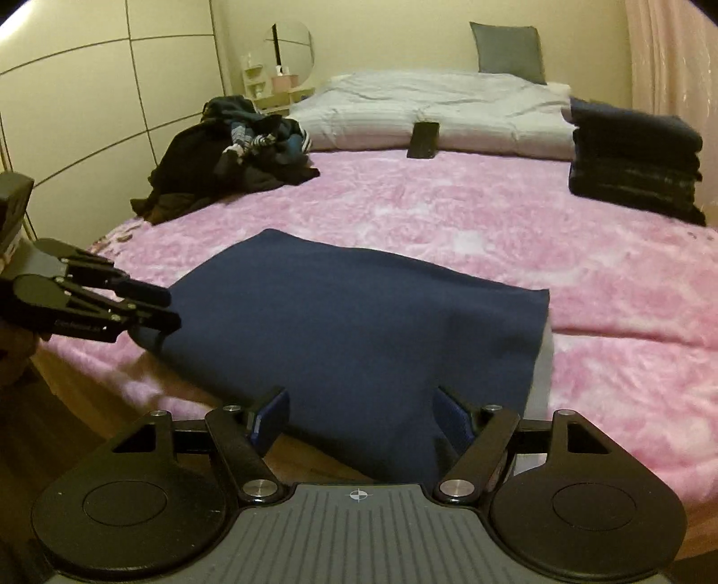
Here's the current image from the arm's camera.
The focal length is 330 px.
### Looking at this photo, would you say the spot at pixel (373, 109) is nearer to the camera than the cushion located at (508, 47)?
yes

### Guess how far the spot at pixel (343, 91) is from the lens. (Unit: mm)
Roughly 1381 mm from the viewpoint.

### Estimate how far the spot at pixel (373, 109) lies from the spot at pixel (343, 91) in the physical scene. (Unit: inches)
About 27.1 in, straight-line.

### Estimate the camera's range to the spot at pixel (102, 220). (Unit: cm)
Its depth is about 130.6 cm.

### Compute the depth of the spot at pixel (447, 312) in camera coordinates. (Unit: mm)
241 mm from the camera.

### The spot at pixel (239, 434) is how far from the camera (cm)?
I'd estimate 8.0 cm.

